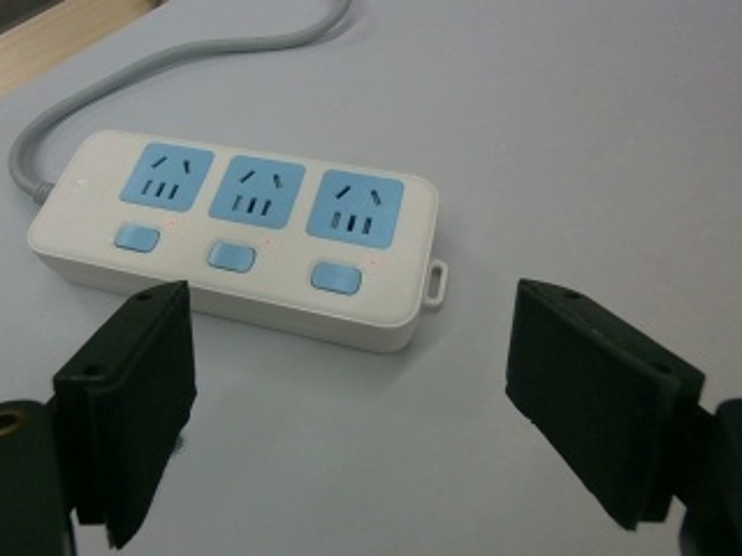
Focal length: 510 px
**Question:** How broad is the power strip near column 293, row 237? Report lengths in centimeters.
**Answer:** Around 7 centimeters across.

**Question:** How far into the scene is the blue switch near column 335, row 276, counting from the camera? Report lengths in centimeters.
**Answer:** I'd say 19 centimeters.

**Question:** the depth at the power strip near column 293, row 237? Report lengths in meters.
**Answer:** 0.20 meters from the camera.

